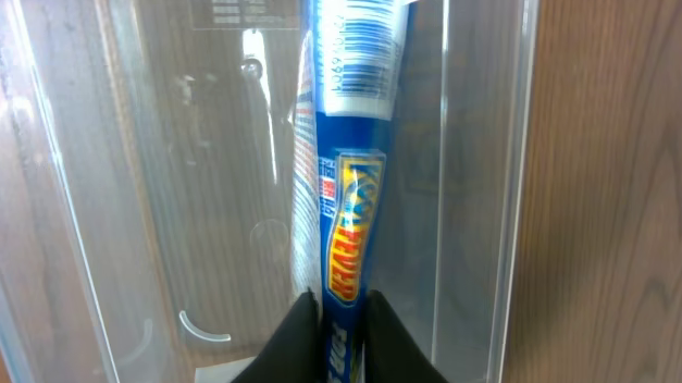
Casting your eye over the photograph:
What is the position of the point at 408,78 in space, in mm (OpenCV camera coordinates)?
(37, -62, 192)

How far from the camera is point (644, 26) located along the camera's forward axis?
9.28 inches

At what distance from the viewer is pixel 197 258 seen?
0.591ft

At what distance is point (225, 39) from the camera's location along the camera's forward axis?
0.160 m

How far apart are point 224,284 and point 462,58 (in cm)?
18.2

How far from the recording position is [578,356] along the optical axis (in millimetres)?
306

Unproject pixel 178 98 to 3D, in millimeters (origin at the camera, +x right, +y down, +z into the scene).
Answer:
(-74, -42, 160)

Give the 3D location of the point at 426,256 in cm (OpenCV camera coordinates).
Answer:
(5.5, 4.1, 22.6)

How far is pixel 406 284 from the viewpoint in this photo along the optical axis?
227 mm

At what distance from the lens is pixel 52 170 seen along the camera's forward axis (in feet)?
0.496

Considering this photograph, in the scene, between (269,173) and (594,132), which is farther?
(594,132)

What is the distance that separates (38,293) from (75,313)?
18mm

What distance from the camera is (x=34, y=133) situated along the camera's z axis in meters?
0.146

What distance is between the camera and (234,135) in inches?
6.73

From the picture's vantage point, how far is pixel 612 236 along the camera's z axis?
0.280m

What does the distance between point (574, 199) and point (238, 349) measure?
250mm

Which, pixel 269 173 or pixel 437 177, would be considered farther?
pixel 437 177

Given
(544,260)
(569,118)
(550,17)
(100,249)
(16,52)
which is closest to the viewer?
(16,52)

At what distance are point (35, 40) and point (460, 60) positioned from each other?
0.655 feet

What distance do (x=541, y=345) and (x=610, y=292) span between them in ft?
0.255

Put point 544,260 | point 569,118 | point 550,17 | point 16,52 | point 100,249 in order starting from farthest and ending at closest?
point 544,260 > point 569,118 > point 550,17 > point 100,249 > point 16,52

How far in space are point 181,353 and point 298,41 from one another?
0.174 m

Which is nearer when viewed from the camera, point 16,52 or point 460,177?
point 16,52
